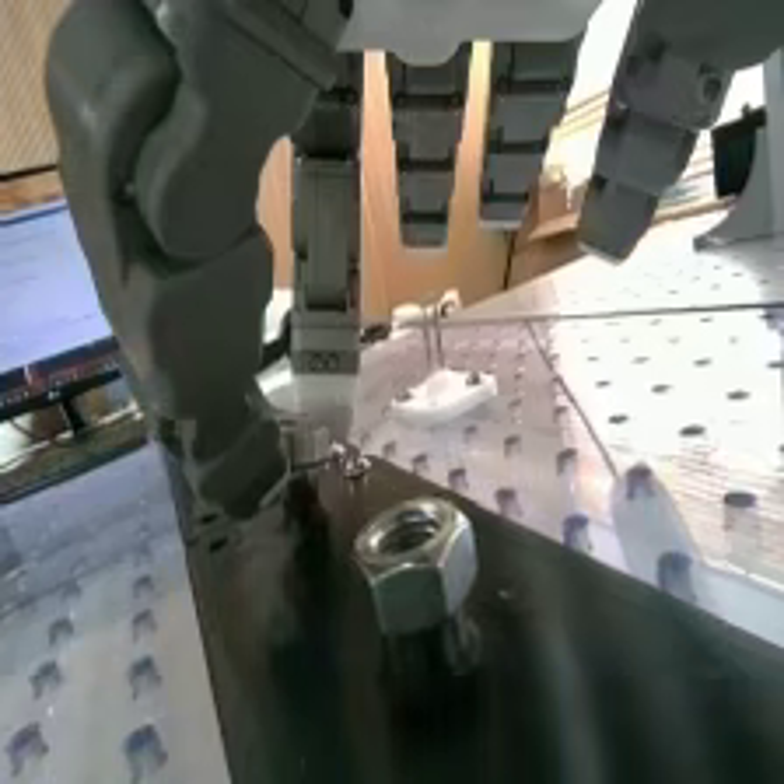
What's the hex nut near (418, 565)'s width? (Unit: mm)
Around 18 mm, I'd say.
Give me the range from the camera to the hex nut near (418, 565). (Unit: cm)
About 7.2 cm from the camera.
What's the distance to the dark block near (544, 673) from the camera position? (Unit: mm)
Its depth is about 73 mm.
